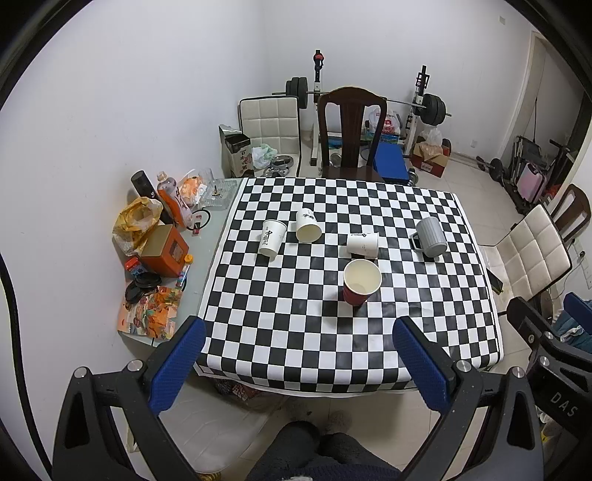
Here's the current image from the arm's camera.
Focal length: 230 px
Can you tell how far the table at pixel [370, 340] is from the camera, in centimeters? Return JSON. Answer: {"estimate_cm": 50.8}
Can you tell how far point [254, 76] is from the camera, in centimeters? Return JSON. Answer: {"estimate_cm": 144.4}
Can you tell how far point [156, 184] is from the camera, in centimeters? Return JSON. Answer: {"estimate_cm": 69.3}
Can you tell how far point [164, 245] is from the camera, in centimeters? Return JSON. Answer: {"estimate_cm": 55.7}
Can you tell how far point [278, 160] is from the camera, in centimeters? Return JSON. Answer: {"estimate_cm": 142.0}
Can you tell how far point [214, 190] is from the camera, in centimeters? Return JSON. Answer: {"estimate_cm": 83.0}
